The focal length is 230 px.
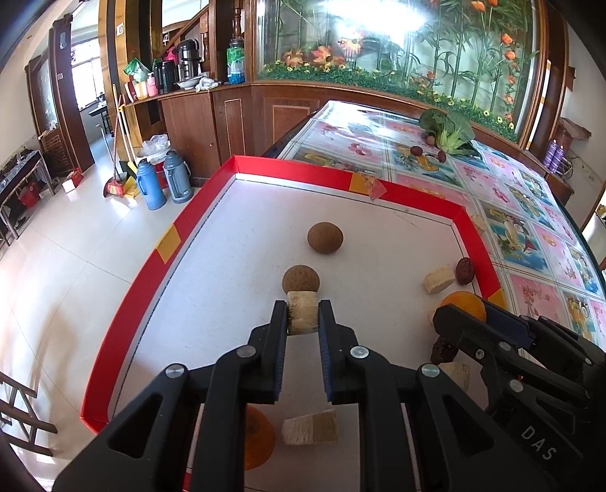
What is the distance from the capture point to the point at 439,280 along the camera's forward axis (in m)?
0.147

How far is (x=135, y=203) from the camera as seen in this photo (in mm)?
1456

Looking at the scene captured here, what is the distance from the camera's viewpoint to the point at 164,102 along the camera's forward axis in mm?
1078

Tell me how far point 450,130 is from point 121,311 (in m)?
0.573

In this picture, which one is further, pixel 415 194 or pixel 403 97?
pixel 403 97

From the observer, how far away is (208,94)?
1023 millimetres

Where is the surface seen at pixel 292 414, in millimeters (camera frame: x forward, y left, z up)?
(100, 4, -86)

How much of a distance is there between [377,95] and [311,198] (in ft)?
3.825

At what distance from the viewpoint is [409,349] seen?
13.0 centimetres

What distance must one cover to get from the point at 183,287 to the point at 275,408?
0.100 metres

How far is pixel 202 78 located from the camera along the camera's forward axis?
0.999 meters

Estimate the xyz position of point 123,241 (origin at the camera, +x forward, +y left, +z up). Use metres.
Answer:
(1.186, 1.142, 0.055)

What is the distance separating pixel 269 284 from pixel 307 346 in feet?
0.164

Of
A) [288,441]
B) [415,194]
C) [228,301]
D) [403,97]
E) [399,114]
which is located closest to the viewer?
[288,441]

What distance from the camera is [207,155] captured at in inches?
53.12

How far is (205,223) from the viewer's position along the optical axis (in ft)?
0.614

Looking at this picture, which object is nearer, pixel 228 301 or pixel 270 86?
pixel 228 301

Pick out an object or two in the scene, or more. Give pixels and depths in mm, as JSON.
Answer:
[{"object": "brown round fruit", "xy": [300, 278], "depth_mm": 138}, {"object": "pale beige chunk", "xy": [302, 309], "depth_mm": 113}, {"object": "red-rimmed tray", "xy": [189, 235], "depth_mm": 170}, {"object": "orange", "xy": [464, 303], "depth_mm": 106}]
